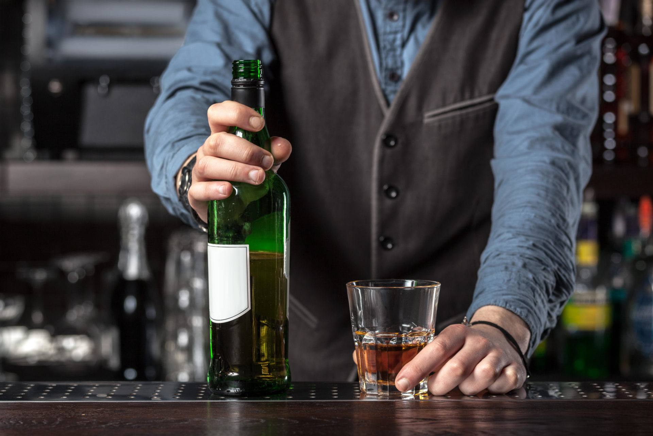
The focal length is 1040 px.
Between the wristwatch near (x=184, y=191) and the blurred bottle on shelf near (x=587, y=306), the nearer to the camera turns out to be the wristwatch.
The true length of the blurred bottle on shelf near (x=587, y=306), not its pixel size, is 31 cm.
Physically, out of the green glass bottle near (x=249, y=269) and the tumbler glass near (x=391, y=329), the larger is the green glass bottle.
Edge to edge, the blurred bottle on shelf near (x=587, y=306) spans 7 cm.
